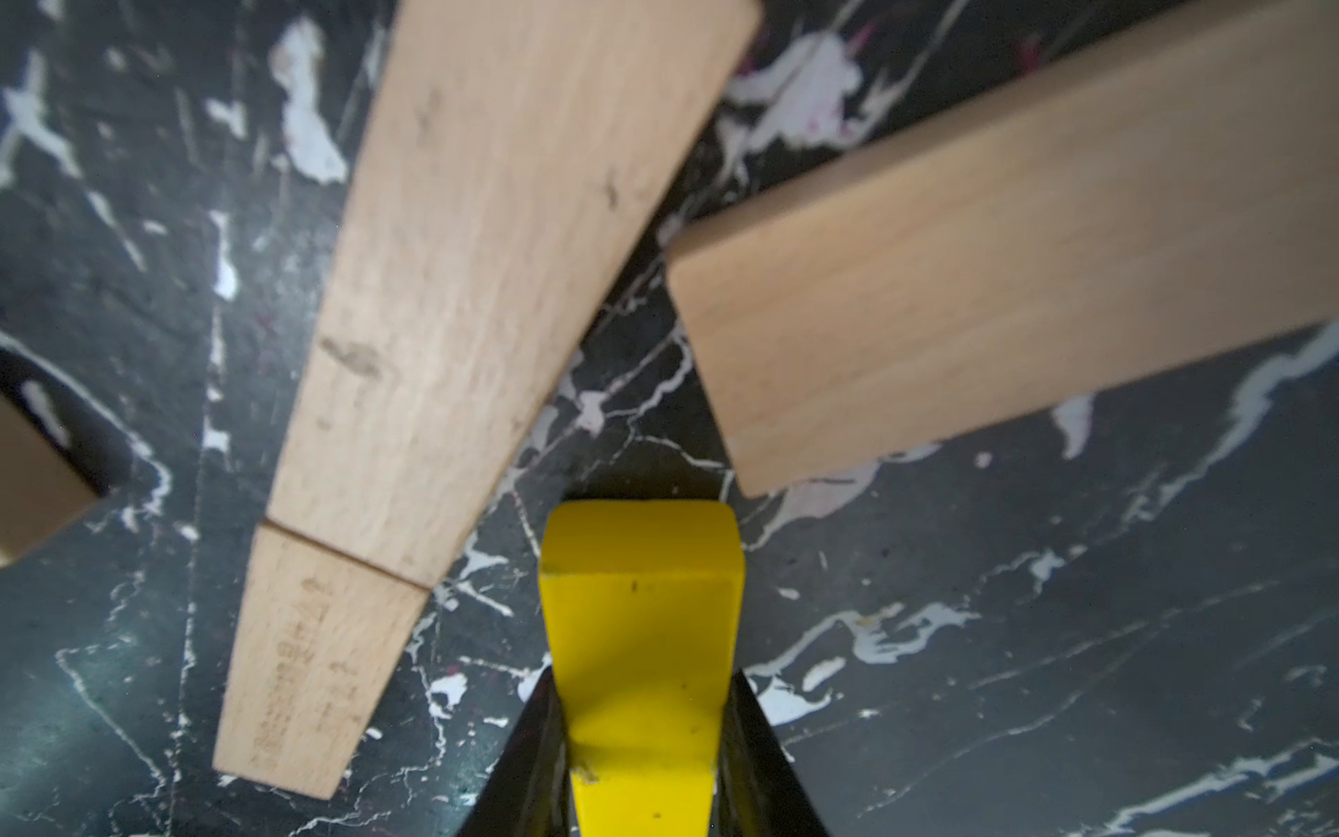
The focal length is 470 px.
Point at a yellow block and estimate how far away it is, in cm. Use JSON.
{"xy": [639, 565], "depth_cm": 6.7}
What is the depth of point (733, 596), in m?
0.07
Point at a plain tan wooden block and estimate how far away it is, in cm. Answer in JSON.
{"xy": [328, 617], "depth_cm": 7.3}
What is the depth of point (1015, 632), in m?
0.09
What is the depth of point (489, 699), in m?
0.11
